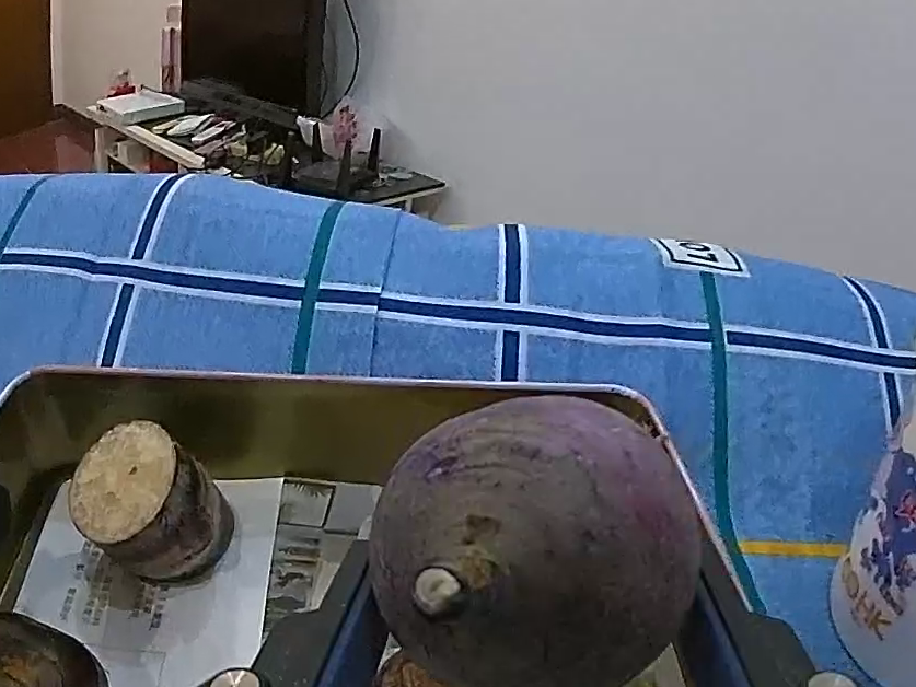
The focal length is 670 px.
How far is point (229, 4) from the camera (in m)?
1.562
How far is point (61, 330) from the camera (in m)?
0.220
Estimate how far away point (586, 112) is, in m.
1.220
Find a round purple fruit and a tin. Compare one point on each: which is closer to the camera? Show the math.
Round purple fruit: at (537, 549), depth ≈ 8.3 cm
Tin: at (345, 396), depth ≈ 19.3 cm
Comparison: 8.3 < 19.3
Closer to the camera: round purple fruit
